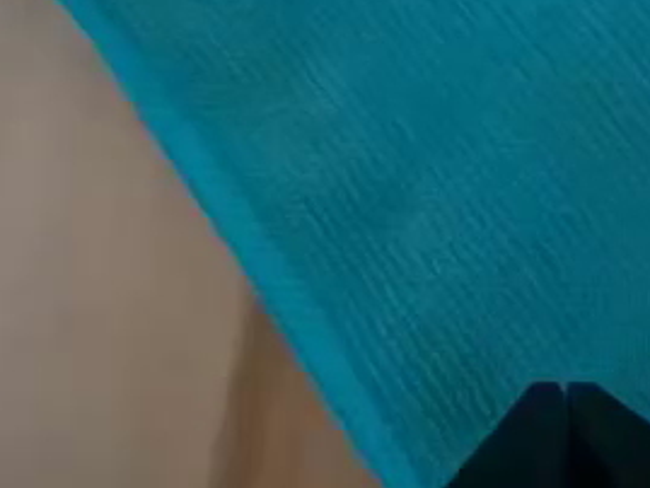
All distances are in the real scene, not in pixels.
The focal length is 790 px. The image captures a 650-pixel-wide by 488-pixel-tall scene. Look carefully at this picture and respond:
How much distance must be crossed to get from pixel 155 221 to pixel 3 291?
2.8 centimetres

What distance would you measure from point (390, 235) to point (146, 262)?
42 millimetres

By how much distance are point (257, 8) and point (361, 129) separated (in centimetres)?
2.8

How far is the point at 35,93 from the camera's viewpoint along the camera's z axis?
0.493 ft

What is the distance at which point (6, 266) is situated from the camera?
0.14 metres

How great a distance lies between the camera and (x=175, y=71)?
13.8 cm

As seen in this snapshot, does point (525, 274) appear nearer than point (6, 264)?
Yes

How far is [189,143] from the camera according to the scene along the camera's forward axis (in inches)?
5.29

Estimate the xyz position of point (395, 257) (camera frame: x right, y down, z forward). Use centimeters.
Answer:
(1.1, 0.2, 12.1)

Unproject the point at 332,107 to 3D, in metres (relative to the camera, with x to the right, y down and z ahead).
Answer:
(0.002, -0.022, 0.129)

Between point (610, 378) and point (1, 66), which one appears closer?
point (610, 378)

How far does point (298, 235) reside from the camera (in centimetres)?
12.6

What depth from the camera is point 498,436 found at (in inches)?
3.28

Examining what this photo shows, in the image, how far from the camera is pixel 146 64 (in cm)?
14.0

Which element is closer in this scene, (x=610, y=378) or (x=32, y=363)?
(x=610, y=378)

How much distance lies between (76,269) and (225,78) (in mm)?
40

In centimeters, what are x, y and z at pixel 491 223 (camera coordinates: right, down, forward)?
(2.5, -0.3, 11.8)

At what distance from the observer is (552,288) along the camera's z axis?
11.3 cm

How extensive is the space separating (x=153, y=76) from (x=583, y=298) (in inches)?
3.11

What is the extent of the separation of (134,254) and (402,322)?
0.158 ft

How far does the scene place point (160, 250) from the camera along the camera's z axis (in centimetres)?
13.8
